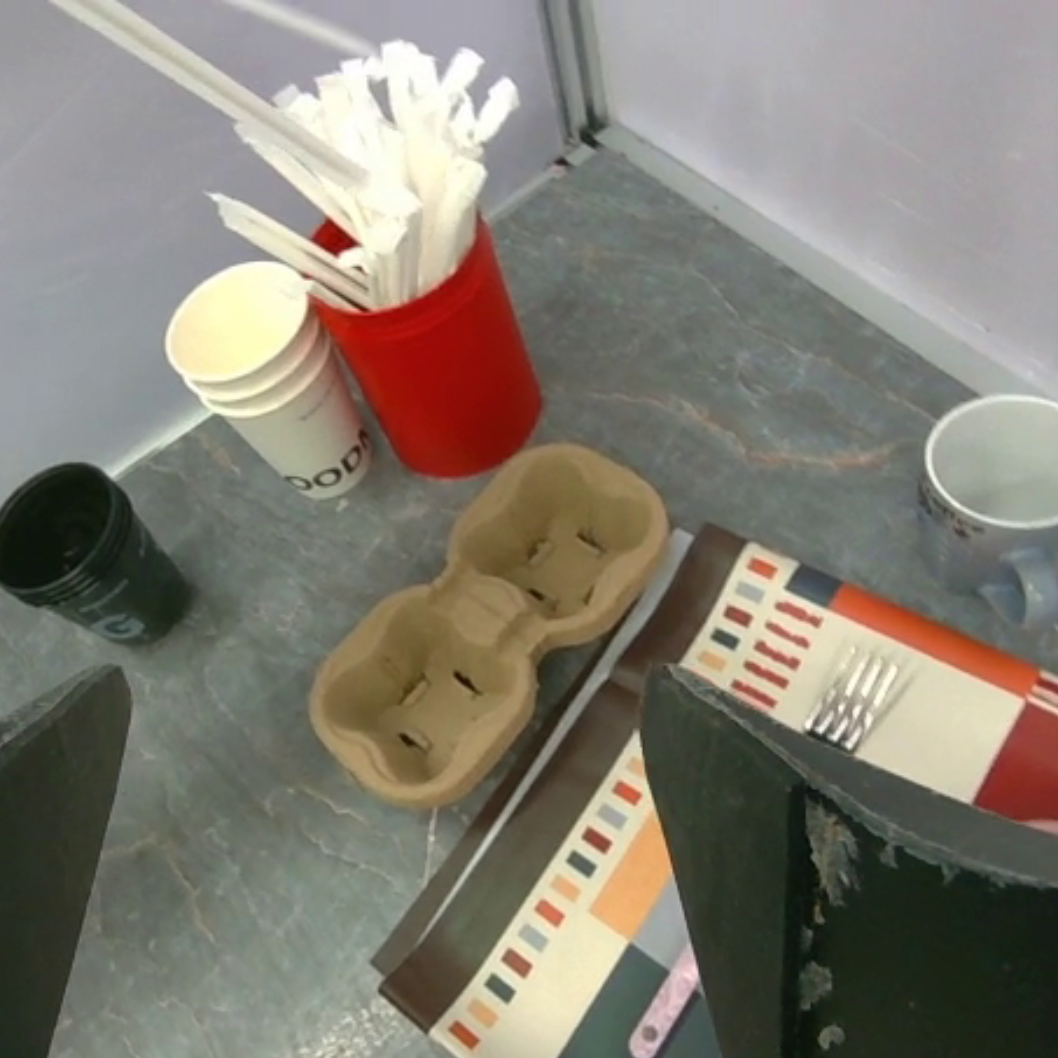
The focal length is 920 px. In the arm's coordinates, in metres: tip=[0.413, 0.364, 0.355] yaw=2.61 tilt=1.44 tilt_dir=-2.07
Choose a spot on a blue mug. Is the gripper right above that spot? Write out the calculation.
Blue mug: at (1014, 465)
Where the gripper would land: (599, 985)
Error right in the picture ≈ 0.222 m
Error up in the picture ≈ 0.197 m
Picture right, in the arm's axes = (cos(yaw), sin(yaw)) = (cos(2.61), sin(2.61)) = (-0.862, 0.507)
Picture up, in the arm's axes = (-sin(yaw), cos(yaw)) = (-0.507, -0.862)
Move = error right × picture right + error up × picture up = 0.222 × (-0.862, 0.507) + 0.197 × (-0.507, -0.862) = (-0.291, -0.057) m
Target = tip + move = (0.413, 0.364) + (-0.291, -0.057) = (0.122, 0.307) m
Length of the move = √((-0.291)² + (-0.057)²) = 0.297 m
Lined up (within 0.02 m)? 0.297 ≥ 0.02, so no
